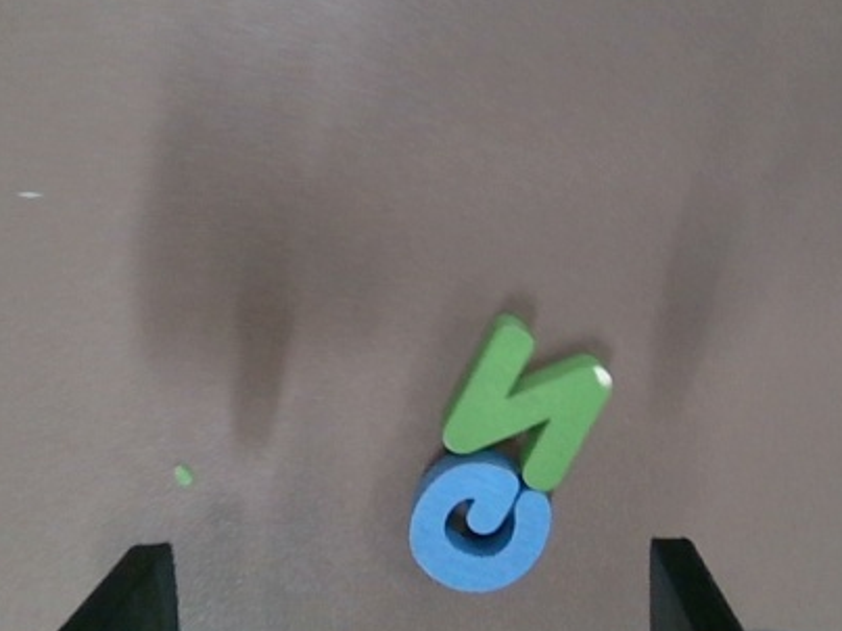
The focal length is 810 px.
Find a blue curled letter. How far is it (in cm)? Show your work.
Pixel: (510, 517)
Endpoints: (424, 475), (526, 572)
Size in pixels = √((526 − 424)² + (572 − 475)²) = 141 px
Physical size ≈ 3.3 cm
Depth = focal length × physical size ÷ size in pixels = 810 × 3.3 ÷ 141 = 19.0 cm
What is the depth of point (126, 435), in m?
0.180
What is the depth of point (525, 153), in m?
0.177
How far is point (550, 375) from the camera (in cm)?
17.9
